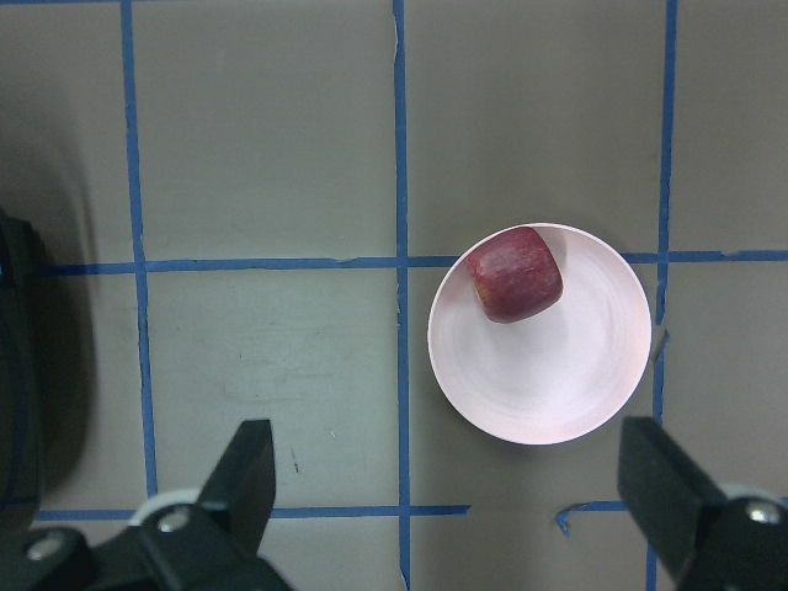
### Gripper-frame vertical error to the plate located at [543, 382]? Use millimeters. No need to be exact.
119 millimeters down

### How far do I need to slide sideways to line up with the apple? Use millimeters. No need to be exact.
71 millimeters right

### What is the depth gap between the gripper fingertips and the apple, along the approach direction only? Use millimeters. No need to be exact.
298 millimeters

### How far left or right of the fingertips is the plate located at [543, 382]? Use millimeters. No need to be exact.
109 millimeters right

